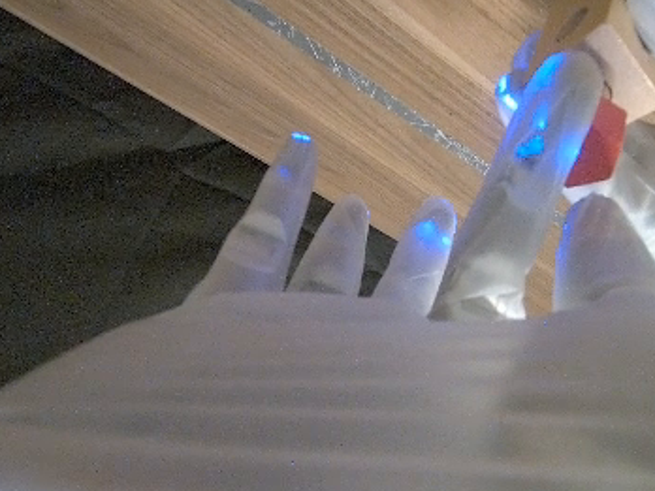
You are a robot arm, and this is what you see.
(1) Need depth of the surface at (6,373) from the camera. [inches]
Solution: 19.3 inches
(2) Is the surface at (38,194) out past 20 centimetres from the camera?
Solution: Yes
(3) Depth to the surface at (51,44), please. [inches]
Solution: 21.9 inches
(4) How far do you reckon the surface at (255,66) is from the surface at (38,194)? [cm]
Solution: 29.8 centimetres
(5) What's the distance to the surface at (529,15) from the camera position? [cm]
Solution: 23.5 centimetres
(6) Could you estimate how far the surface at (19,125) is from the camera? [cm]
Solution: 54.1 centimetres
